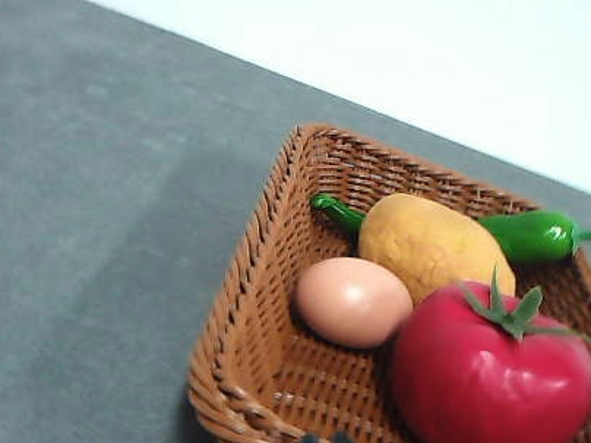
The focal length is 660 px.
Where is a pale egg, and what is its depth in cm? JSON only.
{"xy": [353, 301], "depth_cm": 31.4}
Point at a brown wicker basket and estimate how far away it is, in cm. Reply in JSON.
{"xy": [269, 277], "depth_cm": 29.3}
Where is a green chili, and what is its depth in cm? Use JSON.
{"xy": [531, 236], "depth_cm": 40.3}
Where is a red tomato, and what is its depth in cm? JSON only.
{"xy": [493, 380], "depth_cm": 25.5}
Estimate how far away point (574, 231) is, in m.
0.403
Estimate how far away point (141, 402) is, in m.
0.274
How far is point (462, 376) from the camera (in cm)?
25.9
